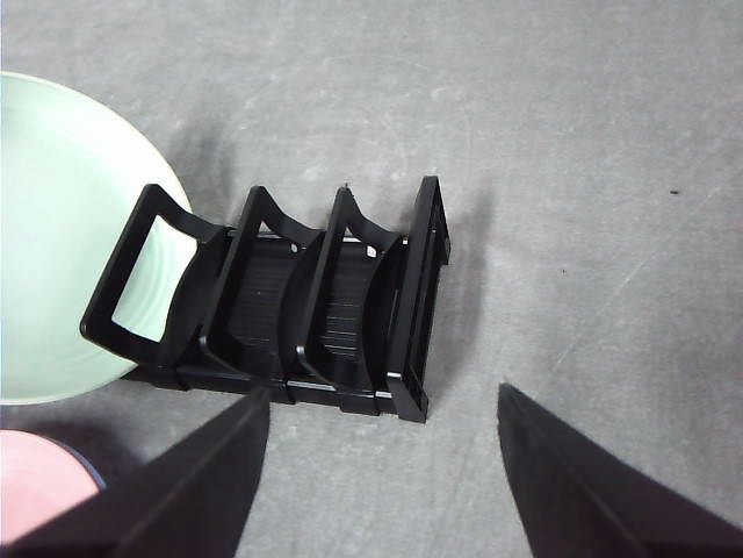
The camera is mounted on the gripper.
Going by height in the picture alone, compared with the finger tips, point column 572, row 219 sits higher.
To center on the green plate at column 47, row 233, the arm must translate left.
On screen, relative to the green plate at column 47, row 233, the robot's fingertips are lower.
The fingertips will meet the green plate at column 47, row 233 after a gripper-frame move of 0.225 m left, 0.028 m down and 0.237 m forward.
